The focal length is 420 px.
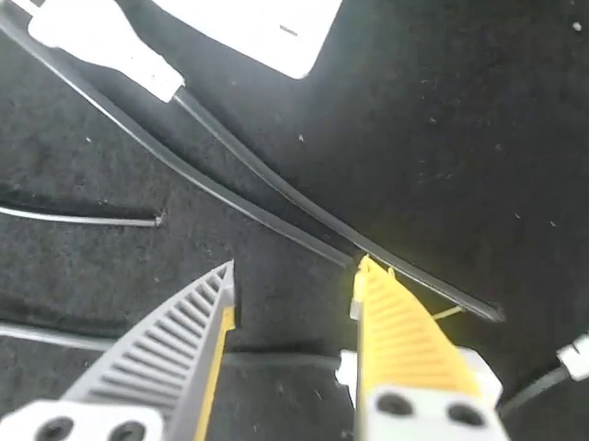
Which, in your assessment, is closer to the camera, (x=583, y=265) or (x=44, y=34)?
(x=44, y=34)

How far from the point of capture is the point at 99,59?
118 millimetres

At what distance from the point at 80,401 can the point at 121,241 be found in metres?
0.073

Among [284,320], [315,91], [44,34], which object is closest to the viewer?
[44,34]

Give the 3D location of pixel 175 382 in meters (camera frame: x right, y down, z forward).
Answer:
(-0.021, 0.033, 0.082)

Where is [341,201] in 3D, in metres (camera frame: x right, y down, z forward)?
(0.020, -0.004, 0.143)

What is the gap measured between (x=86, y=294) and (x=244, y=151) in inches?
2.97

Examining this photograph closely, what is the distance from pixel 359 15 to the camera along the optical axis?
0.418ft

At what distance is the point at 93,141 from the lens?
13.2 centimetres

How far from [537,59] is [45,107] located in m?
0.155

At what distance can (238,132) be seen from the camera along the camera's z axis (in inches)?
5.29

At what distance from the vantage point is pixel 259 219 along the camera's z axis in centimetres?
14.3

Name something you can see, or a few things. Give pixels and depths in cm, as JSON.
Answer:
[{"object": "white adapter", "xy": [268, 28], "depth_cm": 10.8}, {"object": "white plug", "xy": [102, 41], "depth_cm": 11.4}]

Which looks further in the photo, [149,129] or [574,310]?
[574,310]

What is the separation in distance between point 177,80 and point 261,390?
0.382 ft

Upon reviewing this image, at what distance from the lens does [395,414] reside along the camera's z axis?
75mm

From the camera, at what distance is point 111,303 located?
148 mm

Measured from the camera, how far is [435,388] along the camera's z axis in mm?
80
